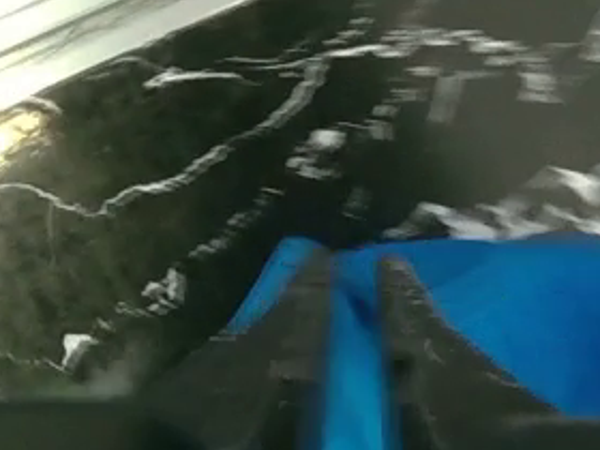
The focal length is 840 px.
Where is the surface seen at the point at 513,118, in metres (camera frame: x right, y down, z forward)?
(0.077, -0.038, 0.296)

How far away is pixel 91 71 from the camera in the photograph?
269 mm

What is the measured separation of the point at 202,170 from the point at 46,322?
6.8 cm

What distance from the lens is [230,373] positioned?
0.304 ft

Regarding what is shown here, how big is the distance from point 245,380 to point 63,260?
0.194 metres

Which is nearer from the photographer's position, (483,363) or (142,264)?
(483,363)

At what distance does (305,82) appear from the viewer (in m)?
0.281

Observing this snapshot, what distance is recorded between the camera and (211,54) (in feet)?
0.902

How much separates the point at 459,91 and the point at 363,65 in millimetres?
36

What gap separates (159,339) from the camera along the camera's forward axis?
0.279 m

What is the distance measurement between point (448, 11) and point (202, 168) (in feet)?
0.335

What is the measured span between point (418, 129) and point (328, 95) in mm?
34

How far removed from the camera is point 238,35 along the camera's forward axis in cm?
27.6

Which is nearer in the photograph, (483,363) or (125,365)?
(483,363)

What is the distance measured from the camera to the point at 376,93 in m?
0.286

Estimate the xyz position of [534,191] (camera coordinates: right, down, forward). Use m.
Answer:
(0.086, -0.012, 0.300)

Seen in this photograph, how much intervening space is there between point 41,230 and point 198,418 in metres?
0.204

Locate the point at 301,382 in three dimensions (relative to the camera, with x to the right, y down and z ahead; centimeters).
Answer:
(0.0, 1.8, 9.5)

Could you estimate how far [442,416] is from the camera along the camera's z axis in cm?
7.9

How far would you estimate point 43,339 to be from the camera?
27.2 cm
